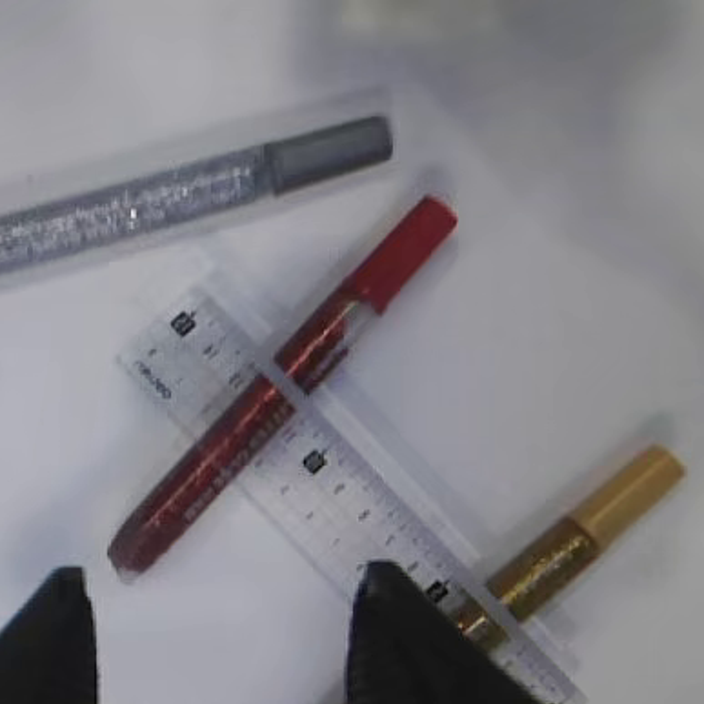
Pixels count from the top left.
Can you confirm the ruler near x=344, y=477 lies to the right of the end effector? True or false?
true
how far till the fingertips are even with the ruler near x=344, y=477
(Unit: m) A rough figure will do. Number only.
0.12
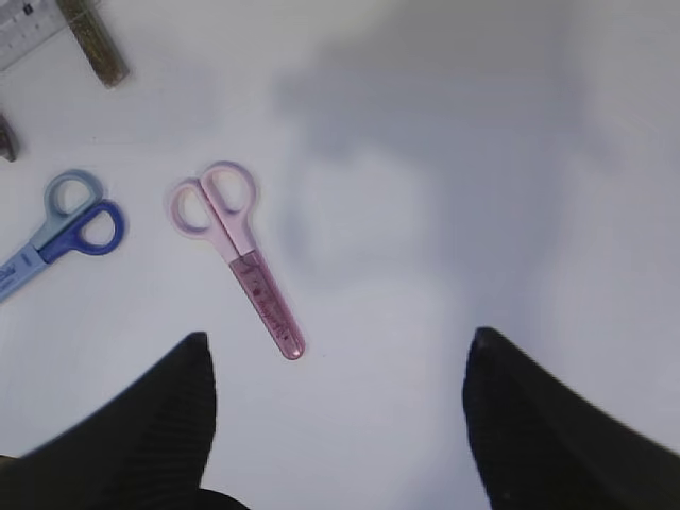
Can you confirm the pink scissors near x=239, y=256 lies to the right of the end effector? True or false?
false
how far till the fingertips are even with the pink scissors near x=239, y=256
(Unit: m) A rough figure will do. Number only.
0.18
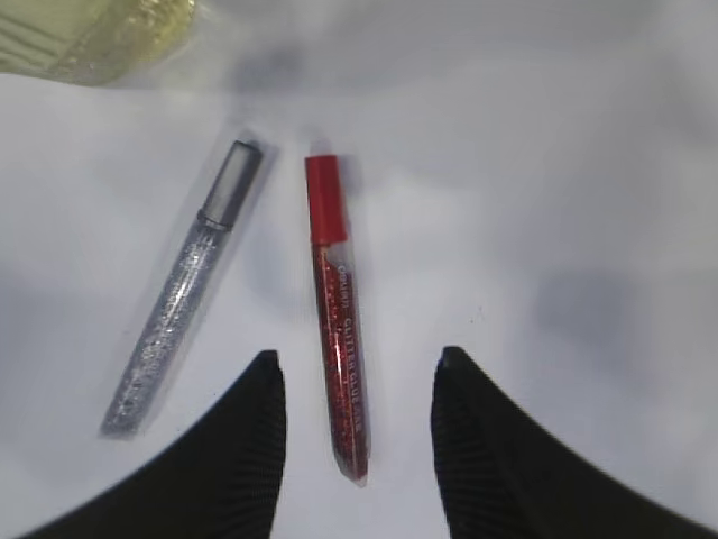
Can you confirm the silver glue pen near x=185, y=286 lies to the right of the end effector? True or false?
false
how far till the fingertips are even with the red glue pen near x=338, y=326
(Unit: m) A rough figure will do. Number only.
0.07
